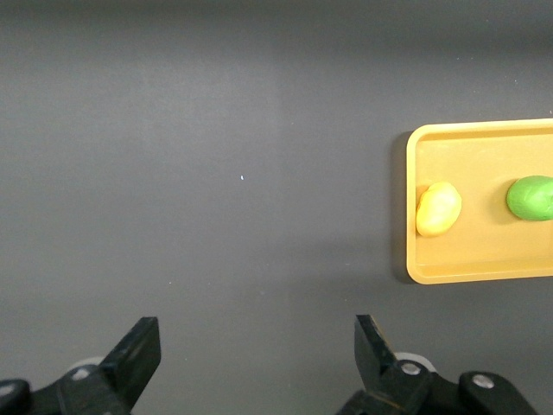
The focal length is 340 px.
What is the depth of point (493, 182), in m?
0.569
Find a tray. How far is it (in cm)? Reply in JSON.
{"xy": [480, 157], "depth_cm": 56.3}
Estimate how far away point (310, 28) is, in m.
0.530
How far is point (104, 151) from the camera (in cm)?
54.6
